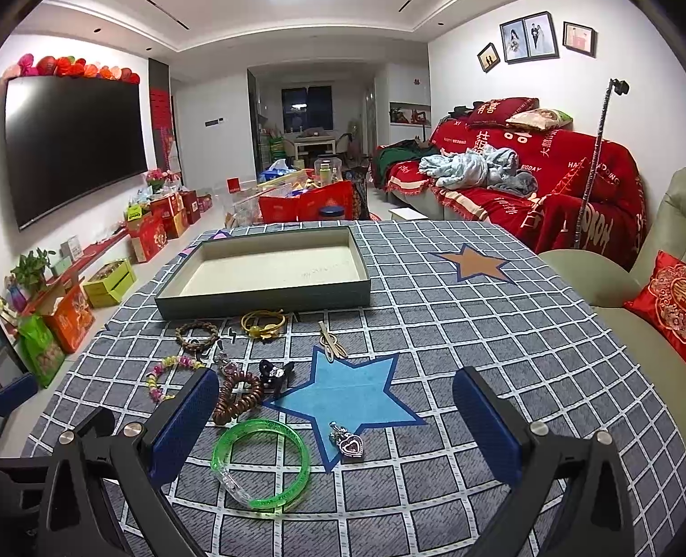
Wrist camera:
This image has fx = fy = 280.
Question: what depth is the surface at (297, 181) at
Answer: The depth is 123cm.

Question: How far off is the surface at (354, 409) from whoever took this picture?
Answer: 22cm, roughly.

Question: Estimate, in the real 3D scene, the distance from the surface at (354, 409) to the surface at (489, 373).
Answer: It's about 14cm.

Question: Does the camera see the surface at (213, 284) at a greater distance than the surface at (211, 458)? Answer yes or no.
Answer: Yes

